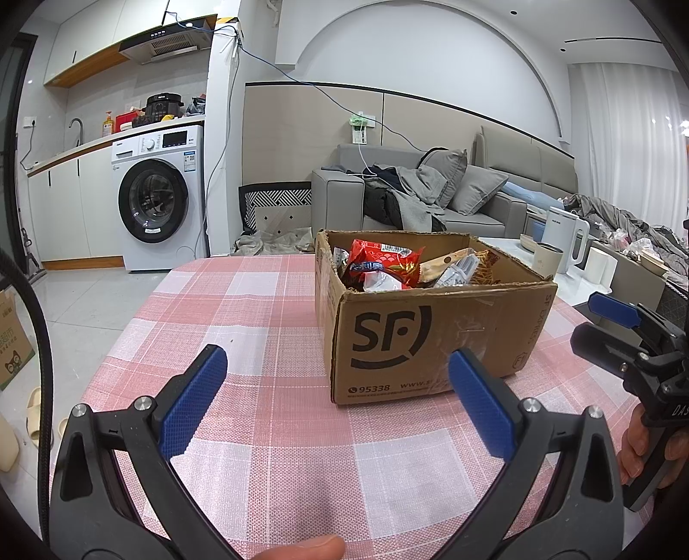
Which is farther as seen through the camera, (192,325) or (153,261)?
(153,261)

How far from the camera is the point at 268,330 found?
357mm

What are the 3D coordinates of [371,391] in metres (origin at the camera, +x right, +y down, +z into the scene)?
(0.029, 0.106, 0.217)

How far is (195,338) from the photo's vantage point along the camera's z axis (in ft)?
1.055

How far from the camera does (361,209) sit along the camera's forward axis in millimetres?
1548

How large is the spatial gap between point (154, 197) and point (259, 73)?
1335 mm

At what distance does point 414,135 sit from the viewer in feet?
6.794

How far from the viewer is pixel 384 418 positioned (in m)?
0.223

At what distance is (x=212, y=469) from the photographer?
0.159 meters

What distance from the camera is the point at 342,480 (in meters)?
0.168

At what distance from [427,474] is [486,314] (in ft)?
0.467

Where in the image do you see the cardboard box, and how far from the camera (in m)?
[431, 340], 0.196 m

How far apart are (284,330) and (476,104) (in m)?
2.833

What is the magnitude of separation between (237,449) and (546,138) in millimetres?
3864

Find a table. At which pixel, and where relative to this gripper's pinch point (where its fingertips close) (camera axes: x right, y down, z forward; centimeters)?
[241, 328], offset (-13.8, 4.5, 22.4)

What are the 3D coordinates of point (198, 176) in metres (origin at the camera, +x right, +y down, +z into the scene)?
(-0.955, -0.649, 1.534)

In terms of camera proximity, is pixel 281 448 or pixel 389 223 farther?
pixel 389 223

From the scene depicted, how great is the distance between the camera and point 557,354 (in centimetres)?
27.4

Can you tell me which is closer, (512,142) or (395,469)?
(395,469)

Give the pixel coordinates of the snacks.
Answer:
(386, 263)
